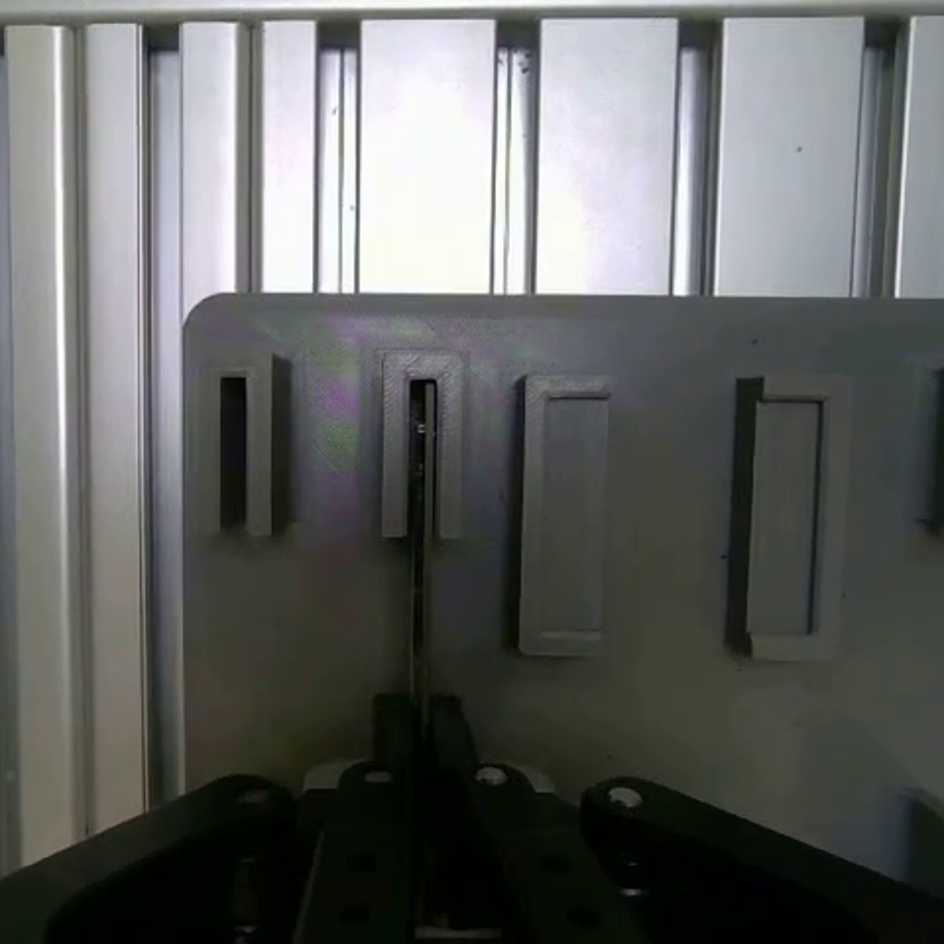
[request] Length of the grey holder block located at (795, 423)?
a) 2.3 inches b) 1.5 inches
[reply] a
